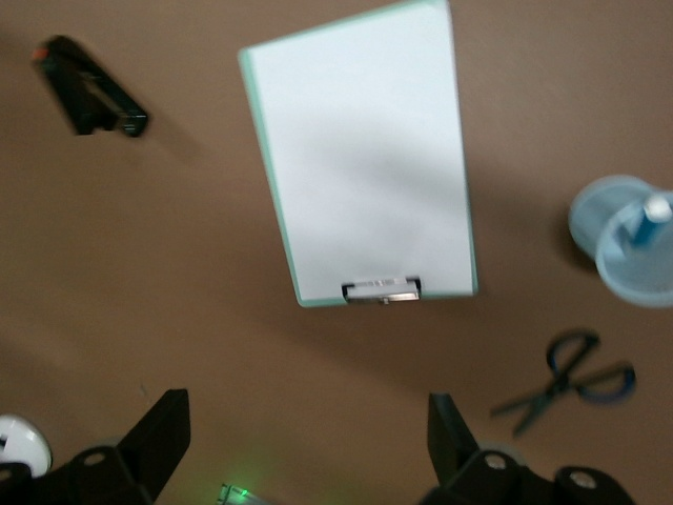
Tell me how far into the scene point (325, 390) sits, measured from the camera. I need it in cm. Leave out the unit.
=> 56.2
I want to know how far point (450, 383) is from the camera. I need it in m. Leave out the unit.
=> 0.510
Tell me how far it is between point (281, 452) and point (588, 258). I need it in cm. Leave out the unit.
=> 49.9
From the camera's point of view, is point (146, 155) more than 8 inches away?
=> yes
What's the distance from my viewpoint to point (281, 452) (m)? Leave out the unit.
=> 0.618
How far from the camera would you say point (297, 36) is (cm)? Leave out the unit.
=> 42.9
